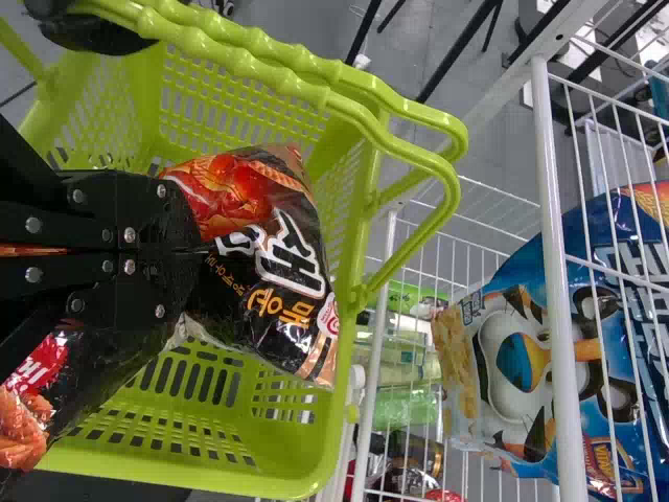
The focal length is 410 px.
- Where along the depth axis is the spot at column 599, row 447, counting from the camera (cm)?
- 32.4cm.
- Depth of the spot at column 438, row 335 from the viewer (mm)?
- 495mm.
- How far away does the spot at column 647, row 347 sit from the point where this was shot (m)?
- 0.322m.
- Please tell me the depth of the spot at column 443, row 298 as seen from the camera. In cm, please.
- 78.5cm.
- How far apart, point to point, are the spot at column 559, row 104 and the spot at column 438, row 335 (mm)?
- 1855mm.
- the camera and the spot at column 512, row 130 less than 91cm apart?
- Nope.
